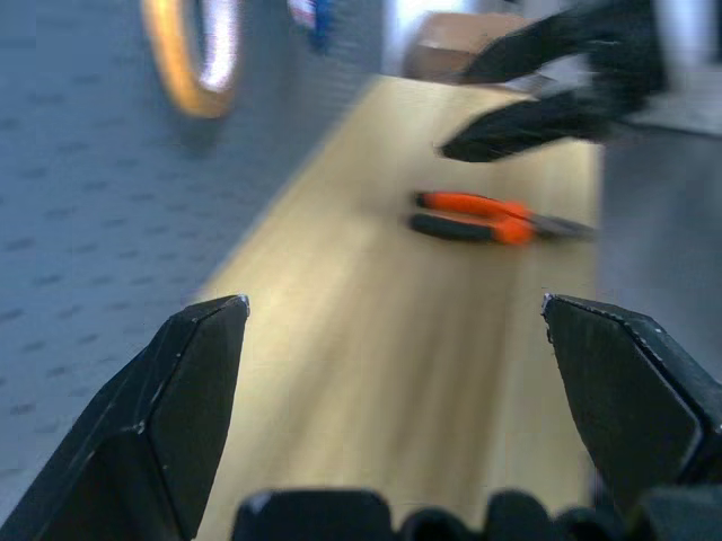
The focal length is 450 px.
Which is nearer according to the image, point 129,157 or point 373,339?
point 129,157

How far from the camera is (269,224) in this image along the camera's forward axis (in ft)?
1.365

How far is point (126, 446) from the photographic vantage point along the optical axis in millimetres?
59

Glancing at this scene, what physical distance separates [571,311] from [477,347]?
0.750 ft

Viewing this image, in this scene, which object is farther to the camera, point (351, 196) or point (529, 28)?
point (351, 196)

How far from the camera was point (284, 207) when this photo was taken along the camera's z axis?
1.419 feet

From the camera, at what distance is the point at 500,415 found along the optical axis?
0.279 m

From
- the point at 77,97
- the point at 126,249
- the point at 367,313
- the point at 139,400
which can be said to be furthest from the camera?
the point at 367,313

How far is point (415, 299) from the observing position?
0.350m

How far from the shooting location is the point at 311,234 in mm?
405

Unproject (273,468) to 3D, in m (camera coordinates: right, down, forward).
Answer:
(-0.052, 0.116, 0.263)

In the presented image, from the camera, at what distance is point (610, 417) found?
0.079 meters

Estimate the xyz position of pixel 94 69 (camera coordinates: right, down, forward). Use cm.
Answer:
(-13.4, -10.3, 21.9)

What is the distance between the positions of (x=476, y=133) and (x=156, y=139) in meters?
0.192

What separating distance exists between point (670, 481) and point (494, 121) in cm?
22.2

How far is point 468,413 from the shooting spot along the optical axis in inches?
11.08

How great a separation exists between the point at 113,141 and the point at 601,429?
263mm

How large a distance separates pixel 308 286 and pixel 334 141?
226 millimetres

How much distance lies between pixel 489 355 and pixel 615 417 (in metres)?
0.240

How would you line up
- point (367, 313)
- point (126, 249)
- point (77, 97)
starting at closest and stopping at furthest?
point (77, 97) < point (126, 249) < point (367, 313)

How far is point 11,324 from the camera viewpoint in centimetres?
21.8

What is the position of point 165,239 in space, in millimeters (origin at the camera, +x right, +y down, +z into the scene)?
(-135, -24, 304)
